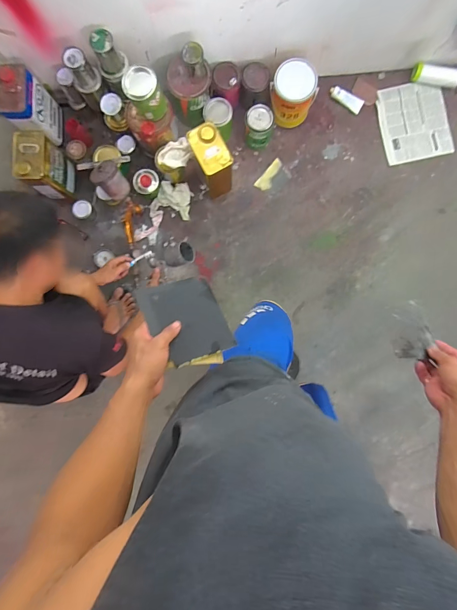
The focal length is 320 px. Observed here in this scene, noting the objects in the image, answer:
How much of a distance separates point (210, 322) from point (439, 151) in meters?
1.317

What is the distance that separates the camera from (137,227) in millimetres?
1339

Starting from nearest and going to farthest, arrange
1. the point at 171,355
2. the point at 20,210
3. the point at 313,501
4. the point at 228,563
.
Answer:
the point at 228,563, the point at 313,501, the point at 171,355, the point at 20,210

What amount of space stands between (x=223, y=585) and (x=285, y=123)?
4.697 feet

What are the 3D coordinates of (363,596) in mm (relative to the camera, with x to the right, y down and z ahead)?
(73, 157, 171)

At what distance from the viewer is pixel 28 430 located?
1.336 meters

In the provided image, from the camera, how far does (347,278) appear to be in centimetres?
131.4

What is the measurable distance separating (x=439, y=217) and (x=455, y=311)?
40.5 cm

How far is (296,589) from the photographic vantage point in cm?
16.5

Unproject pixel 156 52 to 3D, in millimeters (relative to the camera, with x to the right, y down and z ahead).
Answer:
(-252, -885, 1117)

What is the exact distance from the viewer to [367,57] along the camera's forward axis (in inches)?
48.57

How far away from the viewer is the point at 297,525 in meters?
0.203

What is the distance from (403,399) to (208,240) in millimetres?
1023

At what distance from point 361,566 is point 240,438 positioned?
0.462ft

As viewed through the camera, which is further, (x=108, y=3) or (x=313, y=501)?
(x=108, y=3)

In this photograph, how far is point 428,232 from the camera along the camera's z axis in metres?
1.339

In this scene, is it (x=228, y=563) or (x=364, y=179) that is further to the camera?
(x=364, y=179)

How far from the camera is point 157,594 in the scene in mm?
160

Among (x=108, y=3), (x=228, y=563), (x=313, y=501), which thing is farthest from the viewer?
(x=108, y=3)

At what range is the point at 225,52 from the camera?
1152 mm

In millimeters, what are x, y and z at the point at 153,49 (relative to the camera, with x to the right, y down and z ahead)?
(-260, -885, 1105)

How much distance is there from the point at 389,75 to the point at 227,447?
5.257 feet

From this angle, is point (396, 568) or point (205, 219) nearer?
point (396, 568)
